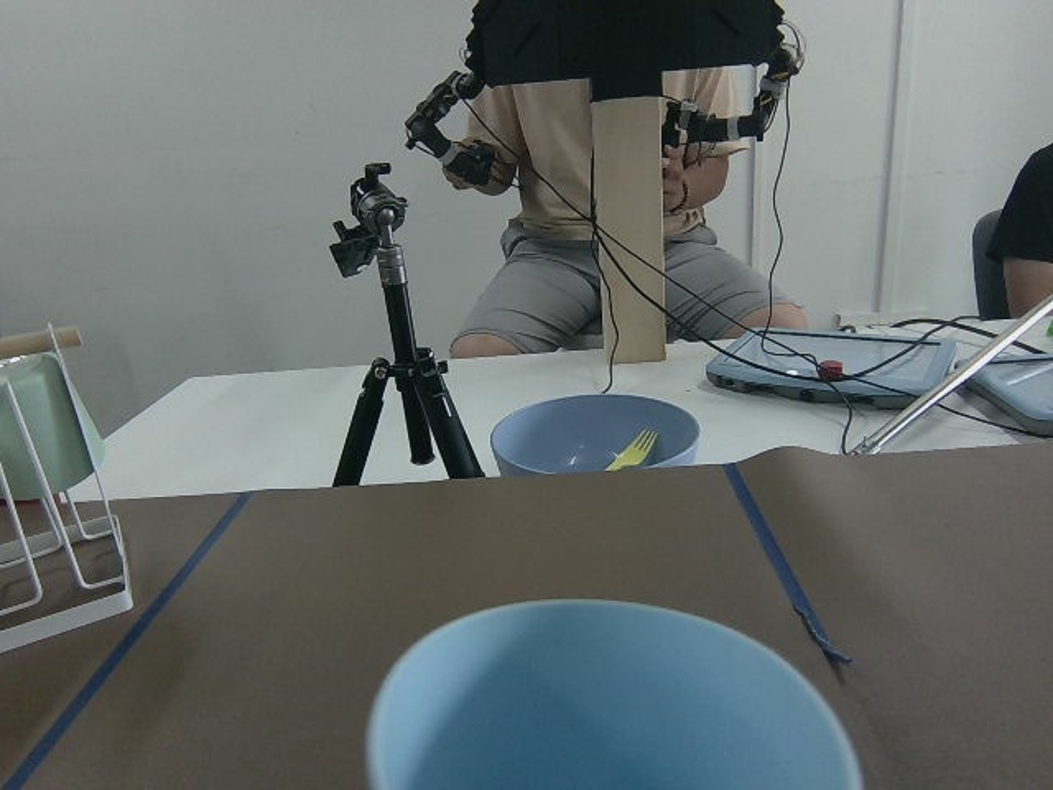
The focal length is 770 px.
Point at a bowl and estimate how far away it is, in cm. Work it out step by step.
Position in the image: (565, 435)
Edges: (490, 439), (699, 426)
Span in the image = sqrt((699 - 490)^2 + (439 - 426)^2) = 209 px
Actual span ≈ 19.7 cm
Distance from the camera = focal length * actual span / span in the image = 770 * 19.7 / 209 = 72.6 cm
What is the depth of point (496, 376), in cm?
119.4
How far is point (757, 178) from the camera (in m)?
2.400
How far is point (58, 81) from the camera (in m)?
2.268
